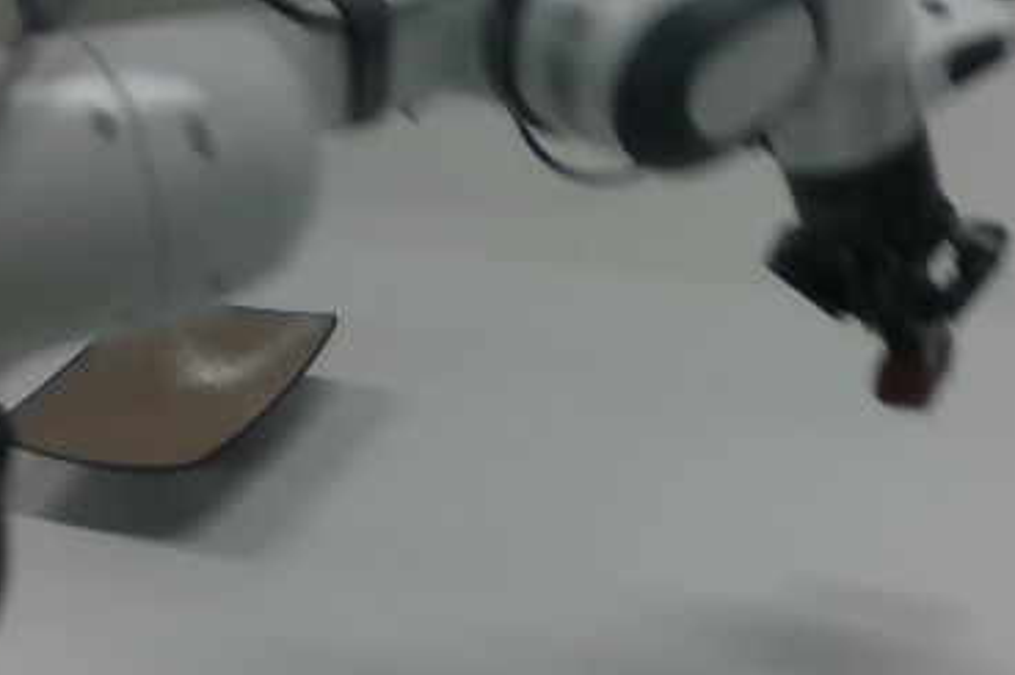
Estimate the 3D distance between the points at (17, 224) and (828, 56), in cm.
38.1
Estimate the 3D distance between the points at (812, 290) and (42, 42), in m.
0.473
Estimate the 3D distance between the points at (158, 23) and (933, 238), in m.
0.425
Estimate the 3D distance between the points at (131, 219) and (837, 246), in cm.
43.6
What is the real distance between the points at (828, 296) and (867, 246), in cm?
4.8
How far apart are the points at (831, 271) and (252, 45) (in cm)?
41.9
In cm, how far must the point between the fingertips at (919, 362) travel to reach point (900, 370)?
1.4
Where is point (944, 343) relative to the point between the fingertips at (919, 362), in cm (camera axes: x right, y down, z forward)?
0.9, -1.1, -1.9
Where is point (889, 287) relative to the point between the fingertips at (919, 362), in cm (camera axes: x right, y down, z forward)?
-2.2, -4.1, -2.4
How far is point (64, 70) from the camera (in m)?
0.564
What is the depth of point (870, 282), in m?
0.890
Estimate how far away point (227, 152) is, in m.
0.578
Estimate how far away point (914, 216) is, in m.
0.833
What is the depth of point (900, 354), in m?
0.929
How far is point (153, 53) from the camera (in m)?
0.579
